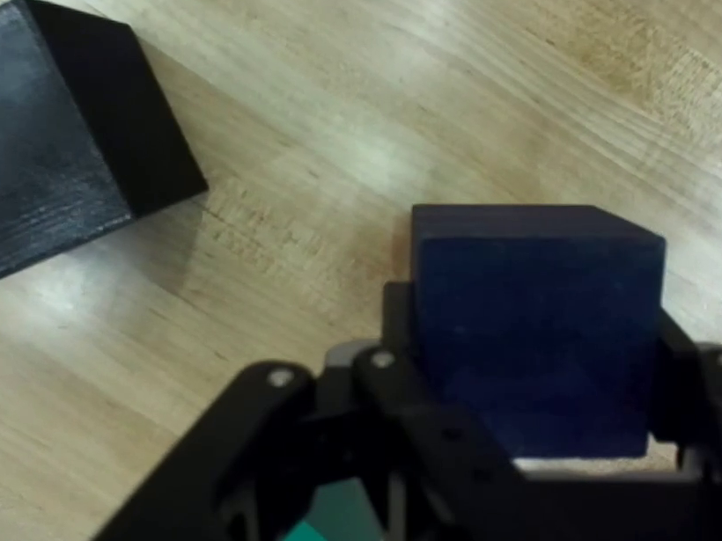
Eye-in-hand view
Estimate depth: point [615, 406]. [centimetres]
It's 14.0 cm away.
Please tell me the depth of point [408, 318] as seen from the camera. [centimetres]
I'd say 14.2 cm.
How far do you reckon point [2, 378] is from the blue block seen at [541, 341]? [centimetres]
It comes to 24.8 cm.
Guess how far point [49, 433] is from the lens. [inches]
It's about 11.6 in away.
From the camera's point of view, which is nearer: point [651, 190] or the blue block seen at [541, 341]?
the blue block seen at [541, 341]
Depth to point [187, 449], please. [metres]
Depth: 0.099 m.
